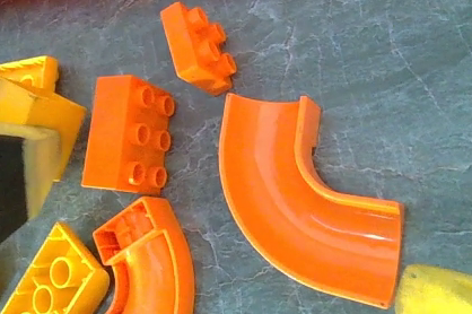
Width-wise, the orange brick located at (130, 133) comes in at 3.6 cm.
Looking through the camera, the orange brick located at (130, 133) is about 18.0 cm away.
